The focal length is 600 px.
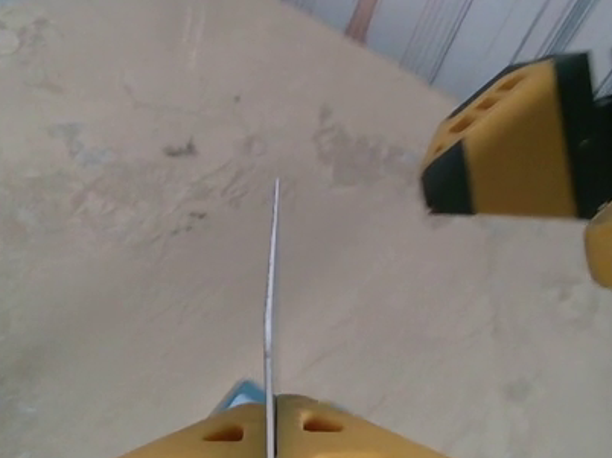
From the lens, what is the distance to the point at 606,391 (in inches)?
17.22

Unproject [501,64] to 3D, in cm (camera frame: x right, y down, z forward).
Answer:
(22.8, -19.3, 70.4)

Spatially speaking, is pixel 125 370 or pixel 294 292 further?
pixel 294 292

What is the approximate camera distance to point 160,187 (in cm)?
44.9

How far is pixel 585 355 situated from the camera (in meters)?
0.46

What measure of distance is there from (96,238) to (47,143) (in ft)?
0.34

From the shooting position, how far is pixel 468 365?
41.7cm

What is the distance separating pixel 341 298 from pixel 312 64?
1.045ft

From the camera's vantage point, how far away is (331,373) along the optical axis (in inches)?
14.98

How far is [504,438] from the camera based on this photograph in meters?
0.38

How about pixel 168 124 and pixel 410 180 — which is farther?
pixel 410 180

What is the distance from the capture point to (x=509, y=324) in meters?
0.46

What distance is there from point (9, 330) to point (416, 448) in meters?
0.32

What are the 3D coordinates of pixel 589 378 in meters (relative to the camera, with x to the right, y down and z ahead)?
(0.203, 0.107, 0.442)

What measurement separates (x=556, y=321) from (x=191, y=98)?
36.2 cm

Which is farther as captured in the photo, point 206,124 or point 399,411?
point 206,124

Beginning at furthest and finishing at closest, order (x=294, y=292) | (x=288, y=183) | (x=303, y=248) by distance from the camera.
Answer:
(x=288, y=183) → (x=303, y=248) → (x=294, y=292)

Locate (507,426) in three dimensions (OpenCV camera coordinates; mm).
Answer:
(128, 126, 392)

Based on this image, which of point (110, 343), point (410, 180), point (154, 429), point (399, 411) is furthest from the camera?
point (410, 180)

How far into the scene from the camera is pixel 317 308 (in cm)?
41.4

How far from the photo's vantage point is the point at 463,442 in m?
0.38

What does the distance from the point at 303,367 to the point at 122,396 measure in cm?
11.3

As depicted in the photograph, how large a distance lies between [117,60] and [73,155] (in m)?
0.15
